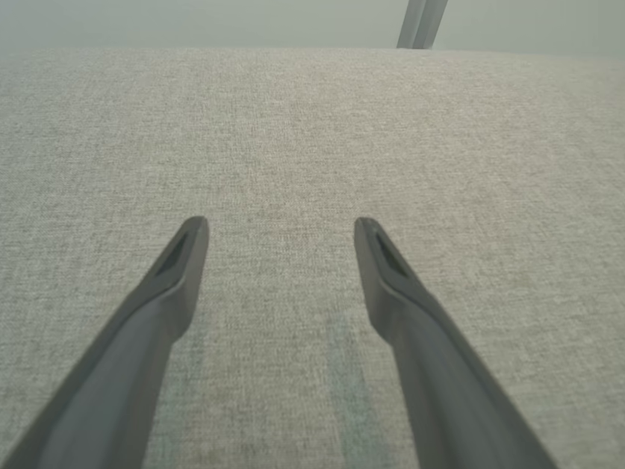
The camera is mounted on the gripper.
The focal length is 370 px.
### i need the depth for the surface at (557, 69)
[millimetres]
309

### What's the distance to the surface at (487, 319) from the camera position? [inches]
5.4

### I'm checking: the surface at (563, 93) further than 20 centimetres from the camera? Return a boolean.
true

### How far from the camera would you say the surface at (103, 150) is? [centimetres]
17.0

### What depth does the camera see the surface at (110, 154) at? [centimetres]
16.9

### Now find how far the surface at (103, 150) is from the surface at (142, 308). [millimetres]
134

